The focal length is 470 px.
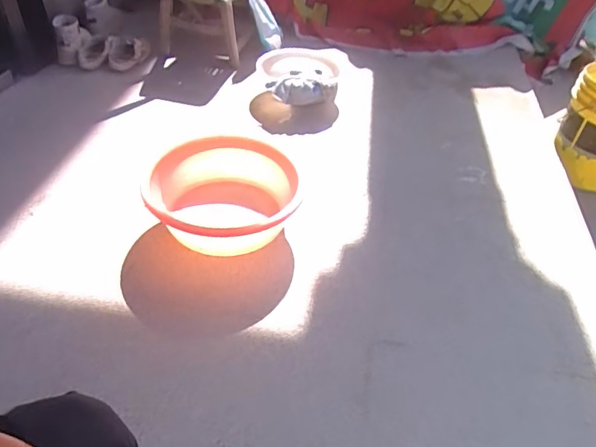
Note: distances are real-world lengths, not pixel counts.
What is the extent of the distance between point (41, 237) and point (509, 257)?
54.00 inches

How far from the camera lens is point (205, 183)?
1293 millimetres

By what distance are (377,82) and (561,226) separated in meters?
0.909

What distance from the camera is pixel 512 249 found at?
126.0 centimetres

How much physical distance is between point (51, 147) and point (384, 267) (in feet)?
3.553

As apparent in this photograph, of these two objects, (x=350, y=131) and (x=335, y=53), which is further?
(x=335, y=53)

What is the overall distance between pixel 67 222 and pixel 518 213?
140.2cm

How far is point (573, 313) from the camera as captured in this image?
44.12 inches

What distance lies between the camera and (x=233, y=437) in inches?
33.94

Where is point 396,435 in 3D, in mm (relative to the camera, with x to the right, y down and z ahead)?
(184, 397, 871)

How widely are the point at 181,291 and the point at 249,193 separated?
1.120 ft

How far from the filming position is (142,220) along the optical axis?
67.99 inches

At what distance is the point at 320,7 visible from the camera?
7.680ft

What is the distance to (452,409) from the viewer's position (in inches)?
36.01

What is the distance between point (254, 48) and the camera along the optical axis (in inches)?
79.12

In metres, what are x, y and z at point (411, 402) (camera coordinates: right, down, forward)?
(0.224, 0.354, 0.918)

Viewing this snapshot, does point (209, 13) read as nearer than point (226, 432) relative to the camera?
No

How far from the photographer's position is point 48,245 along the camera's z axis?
148.9 cm

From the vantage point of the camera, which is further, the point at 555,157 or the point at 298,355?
the point at 555,157

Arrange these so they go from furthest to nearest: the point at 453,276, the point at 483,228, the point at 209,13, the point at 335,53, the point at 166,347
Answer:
the point at 335,53 > the point at 209,13 > the point at 483,228 > the point at 453,276 > the point at 166,347

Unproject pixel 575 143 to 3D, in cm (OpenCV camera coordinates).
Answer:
(95.1, -27.4, 160.4)

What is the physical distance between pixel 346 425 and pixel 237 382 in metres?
0.231

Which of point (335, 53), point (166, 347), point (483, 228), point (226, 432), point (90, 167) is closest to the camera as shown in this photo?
point (226, 432)
